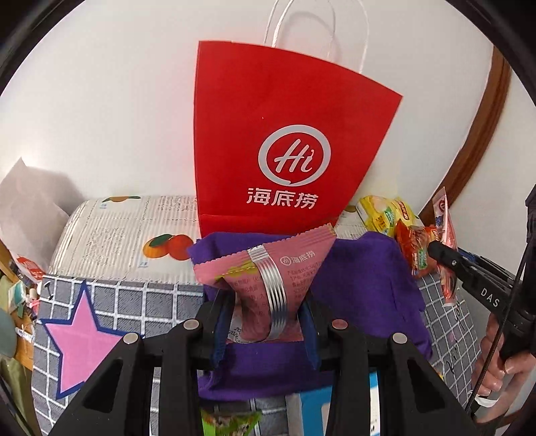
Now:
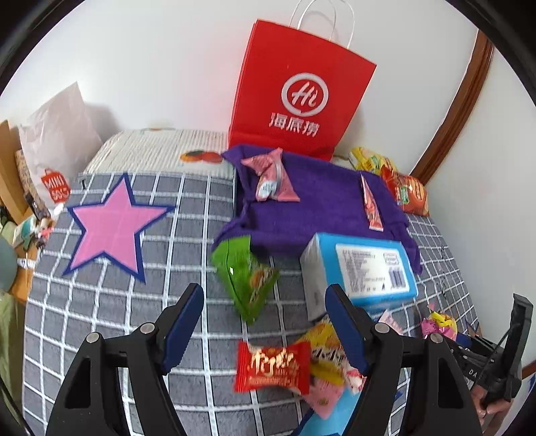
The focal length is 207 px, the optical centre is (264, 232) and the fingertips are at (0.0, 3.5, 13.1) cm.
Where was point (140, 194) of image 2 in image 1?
[103, 315]
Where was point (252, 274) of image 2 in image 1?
[224, 432]
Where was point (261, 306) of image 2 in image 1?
out of view
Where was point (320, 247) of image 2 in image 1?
[302, 409]
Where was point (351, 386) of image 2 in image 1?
out of view
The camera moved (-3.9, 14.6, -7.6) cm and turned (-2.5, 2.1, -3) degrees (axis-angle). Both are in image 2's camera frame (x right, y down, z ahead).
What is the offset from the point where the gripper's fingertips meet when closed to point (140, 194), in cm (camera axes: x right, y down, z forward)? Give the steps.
Same point in image 1: (103, 315)
Lens distortion: too large to triangulate
Depth ~ 26.8 cm
Right of the camera ~ -18.7 cm
Down from the camera ~ -5.7 cm
From the fingertips = (right, down, depth) - fingertips = (-18.7, -5.7, 26.8) - (0.0, 3.5, 13.1) = (-18.7, -9.2, 13.7) cm
Would closing now pinch that exact spot? no
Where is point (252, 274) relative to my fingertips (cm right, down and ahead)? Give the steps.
Same point in image 1: (224, 432)
Lens distortion: too large to triangulate
Depth ~ 19.2 cm
Right of the camera = (x - centre x) * depth / focal length = (252 - 264) * 19.2 / 207 = -1.1 cm
Down from the camera = (y - centre y) * depth / focal length = (274 - 232) * 19.2 / 207 = 3.9 cm
From the fingertips = (right, down, depth) - fingertips = (-1.1, 3.9, 19.2) - (0.0, 3.5, 13.1) = (-1.1, 0.4, 6.1) cm
Would closing now pinch that exact spot? no
